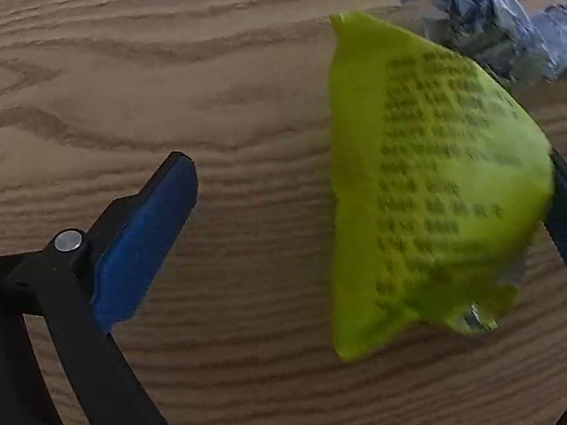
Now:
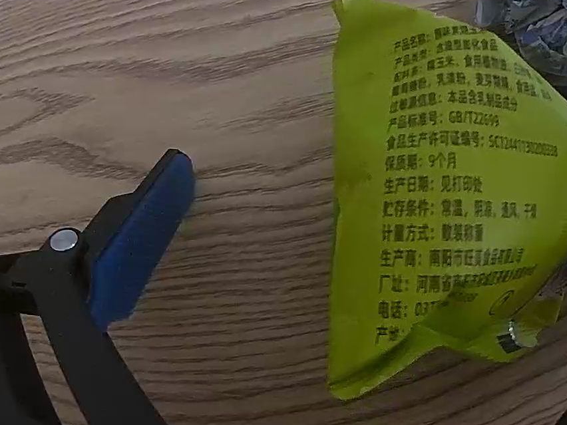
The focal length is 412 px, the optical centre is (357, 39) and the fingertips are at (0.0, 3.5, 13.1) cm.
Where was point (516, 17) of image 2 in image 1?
[464, 44]
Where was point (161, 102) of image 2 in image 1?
[132, 80]
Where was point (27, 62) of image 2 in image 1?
[10, 34]
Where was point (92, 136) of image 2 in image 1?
[66, 106]
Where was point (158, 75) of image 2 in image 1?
[129, 55]
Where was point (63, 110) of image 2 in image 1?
[41, 82]
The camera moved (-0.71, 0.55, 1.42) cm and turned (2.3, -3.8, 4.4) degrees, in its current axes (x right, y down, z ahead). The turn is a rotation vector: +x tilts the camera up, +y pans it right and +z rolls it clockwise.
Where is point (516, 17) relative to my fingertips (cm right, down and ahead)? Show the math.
Match in image 1: (464, 44)
Lens distortion: too large to triangulate
Estimated depth ≈ 12.2 cm
Right of the camera ≈ 5.0 cm
Down from the camera ≈ -0.7 cm
Offset = (right, down, depth) - fingertips = (5.0, -0.7, 12.2) - (0.0, 3.5, 13.1) = (5.0, -4.2, -0.9) cm
If I closed now, would that point be between the fingertips? no
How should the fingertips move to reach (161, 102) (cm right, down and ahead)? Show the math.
Match in image 1: (132, 80)
Lens distortion: too large to triangulate
Estimated depth ≈ 13.2 cm
Right of the camera ≈ -6.9 cm
Down from the camera ≈ 2.2 cm
Offset = (right, down, depth) - fingertips = (-6.9, 2.2, 13.2) - (0.0, 3.5, 13.1) = (-6.9, -1.3, 0.1) cm
If I closed now, would that point be between the fingertips? no
